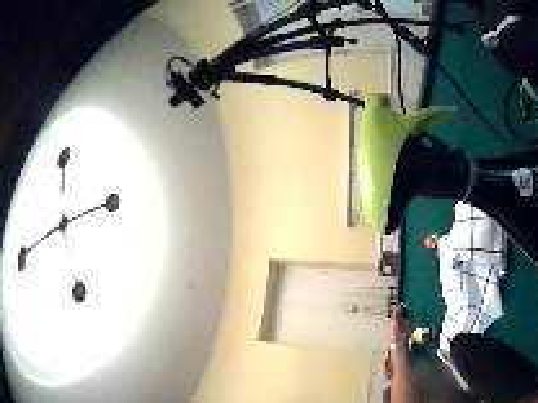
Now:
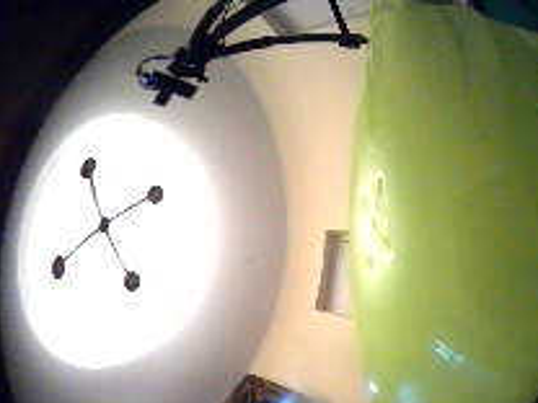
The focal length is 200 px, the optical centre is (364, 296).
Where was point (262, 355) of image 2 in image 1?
[204, 387]
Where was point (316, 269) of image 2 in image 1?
[259, 298]
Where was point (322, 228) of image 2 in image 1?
[265, 257]
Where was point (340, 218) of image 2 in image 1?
[285, 247]
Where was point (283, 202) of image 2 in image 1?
[229, 228]
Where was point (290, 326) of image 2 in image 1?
[232, 357]
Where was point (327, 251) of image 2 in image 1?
[270, 280]
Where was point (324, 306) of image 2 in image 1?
[266, 335]
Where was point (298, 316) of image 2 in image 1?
[239, 346]
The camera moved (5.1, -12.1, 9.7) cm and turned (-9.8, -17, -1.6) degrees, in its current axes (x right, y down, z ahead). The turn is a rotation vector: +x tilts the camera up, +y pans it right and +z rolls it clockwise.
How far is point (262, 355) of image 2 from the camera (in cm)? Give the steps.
Same point in image 1: (204, 387)
Lens distortion: too large to triangulate
Depth by eye ≈ 324.1 cm
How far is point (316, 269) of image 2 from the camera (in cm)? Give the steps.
Same point in image 1: (259, 298)
Lens distortion: too large to triangulate
Depth by eye ≈ 355.9 cm
